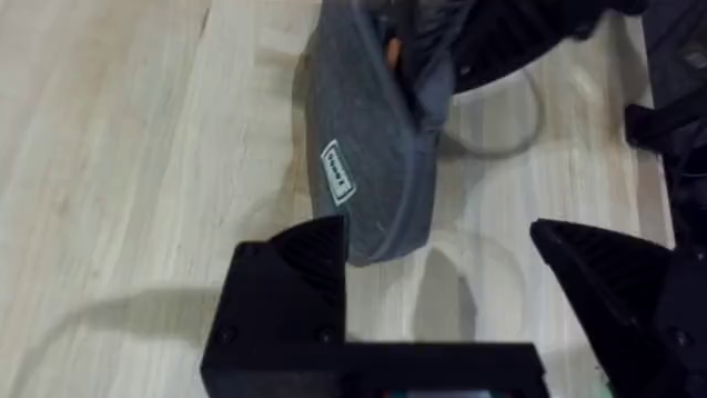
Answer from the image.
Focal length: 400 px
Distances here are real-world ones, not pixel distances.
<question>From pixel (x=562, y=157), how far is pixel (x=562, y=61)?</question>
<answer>It's about 110 millimeters.</answer>
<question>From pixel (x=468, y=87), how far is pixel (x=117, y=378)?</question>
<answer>It's about 260 millimeters.</answer>
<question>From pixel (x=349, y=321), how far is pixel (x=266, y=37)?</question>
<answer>It's about 241 millimeters.</answer>
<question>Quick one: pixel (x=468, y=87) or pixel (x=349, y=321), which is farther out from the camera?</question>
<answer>I think pixel (x=349, y=321).</answer>
